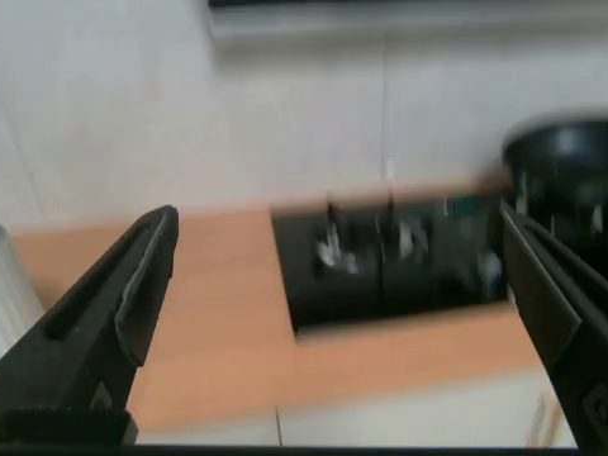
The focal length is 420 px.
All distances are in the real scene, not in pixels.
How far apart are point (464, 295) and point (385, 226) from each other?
0.678 feet

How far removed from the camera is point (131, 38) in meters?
0.795

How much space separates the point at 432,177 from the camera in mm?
1057

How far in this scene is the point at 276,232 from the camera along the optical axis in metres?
0.772

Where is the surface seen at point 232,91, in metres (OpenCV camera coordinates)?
(-0.152, -0.288, 0.873)

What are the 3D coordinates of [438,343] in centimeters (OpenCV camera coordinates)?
(16.8, 14.5, 51.7)

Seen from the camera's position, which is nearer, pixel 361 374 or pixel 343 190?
pixel 361 374

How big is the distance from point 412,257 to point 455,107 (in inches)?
19.34

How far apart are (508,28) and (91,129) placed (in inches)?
36.91

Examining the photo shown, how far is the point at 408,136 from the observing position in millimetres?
994

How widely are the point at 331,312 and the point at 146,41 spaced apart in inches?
24.98

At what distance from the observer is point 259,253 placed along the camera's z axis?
0.714m

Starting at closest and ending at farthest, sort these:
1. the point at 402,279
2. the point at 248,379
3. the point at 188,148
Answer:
the point at 248,379 < the point at 402,279 < the point at 188,148

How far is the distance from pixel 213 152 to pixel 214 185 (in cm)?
8.0

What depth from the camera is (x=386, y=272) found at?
64.1cm

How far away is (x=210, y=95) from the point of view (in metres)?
0.868

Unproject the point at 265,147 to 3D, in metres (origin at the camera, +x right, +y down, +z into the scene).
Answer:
(-0.089, -0.183, 0.943)

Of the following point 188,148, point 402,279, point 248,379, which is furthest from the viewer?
point 188,148

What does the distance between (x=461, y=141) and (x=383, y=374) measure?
0.725 m

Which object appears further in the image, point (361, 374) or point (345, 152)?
point (345, 152)

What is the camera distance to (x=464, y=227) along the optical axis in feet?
2.441

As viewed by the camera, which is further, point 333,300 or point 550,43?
point 550,43

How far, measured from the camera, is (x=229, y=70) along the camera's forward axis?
85.2 centimetres
